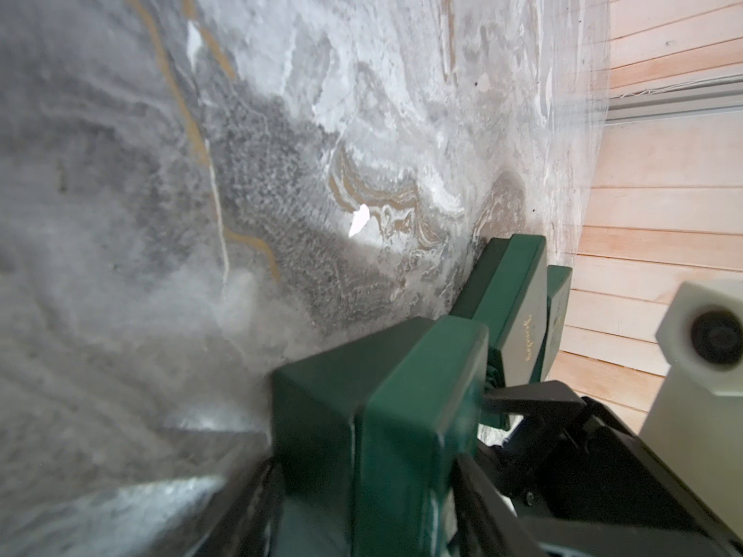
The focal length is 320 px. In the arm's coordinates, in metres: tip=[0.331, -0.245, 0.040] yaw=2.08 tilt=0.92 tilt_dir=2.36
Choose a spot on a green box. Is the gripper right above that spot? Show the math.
Green box: at (393, 417)
Where the gripper would land: (367, 470)
Error right in the picture: about -0.007 m (measured in the arm's xy plane; from this camera angle, the point appears right of the landing spot)
Error up in the picture: about 0.027 m
Picture right, in the arm's axes = (cos(yaw), sin(yaw)) = (cos(2.08), sin(2.08)) = (-0.487, 0.873)
Picture up, in the arm's axes = (-sin(yaw), cos(yaw)) = (-0.873, -0.487)
Move = error right * picture right + error up * picture up = -0.007 * (-0.487, 0.873) + 0.027 * (-0.873, -0.487) = (-0.020, -0.019) m
Goal = tip + move = (0.331, -0.245) + (-0.020, -0.019) = (0.311, -0.264) m
Distance to move = sqrt((-0.020)^2 + (-0.019)^2) = 0.028 m
Lined up (within 0.02 m)? 0.028 >= 0.02, so no
